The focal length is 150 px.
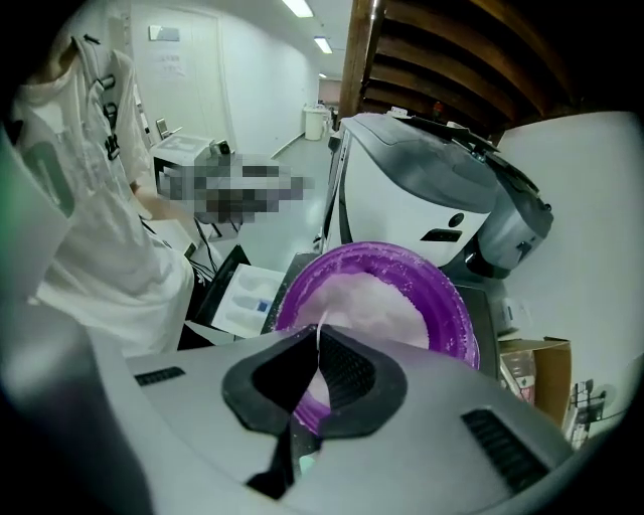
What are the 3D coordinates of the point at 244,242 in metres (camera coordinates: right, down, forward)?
(-0.760, -0.085, 1.386)

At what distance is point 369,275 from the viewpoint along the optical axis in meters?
0.159

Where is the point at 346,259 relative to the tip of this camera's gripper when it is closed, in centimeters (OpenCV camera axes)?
(3.0, -4.6, 3.6)

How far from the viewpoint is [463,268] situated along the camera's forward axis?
1.757 feet

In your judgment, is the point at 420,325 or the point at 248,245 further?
the point at 248,245

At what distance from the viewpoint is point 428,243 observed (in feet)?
1.350

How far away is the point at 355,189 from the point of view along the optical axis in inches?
17.85

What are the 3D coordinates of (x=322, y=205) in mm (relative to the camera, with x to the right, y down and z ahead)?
(5, -529, 1707)

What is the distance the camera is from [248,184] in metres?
0.161

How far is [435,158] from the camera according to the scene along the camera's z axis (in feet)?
0.840

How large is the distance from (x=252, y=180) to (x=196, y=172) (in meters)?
0.068

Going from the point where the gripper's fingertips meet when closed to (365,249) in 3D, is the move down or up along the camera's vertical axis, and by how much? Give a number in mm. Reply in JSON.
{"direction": "up", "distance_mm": 55}

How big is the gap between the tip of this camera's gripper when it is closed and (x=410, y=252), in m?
0.113

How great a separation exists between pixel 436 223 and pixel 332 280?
1.236ft

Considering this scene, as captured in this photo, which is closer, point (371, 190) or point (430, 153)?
point (430, 153)

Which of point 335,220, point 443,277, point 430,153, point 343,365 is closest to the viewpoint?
point 343,365

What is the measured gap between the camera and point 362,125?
1.285 feet

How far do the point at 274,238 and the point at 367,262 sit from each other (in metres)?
1.384

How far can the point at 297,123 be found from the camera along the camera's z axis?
2869 mm

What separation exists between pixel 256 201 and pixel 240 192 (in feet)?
0.069

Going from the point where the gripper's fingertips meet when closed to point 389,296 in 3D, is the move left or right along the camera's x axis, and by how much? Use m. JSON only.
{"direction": "right", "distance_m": 0.081}

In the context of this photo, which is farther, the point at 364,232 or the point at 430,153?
the point at 364,232

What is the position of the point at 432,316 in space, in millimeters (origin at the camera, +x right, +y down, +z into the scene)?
(118, 70, 135)

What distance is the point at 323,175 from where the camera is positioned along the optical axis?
213.0 cm

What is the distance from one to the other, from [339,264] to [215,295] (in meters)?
0.294

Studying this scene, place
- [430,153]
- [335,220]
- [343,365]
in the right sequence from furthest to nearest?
[335,220] → [430,153] → [343,365]

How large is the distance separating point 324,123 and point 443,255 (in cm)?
446.7
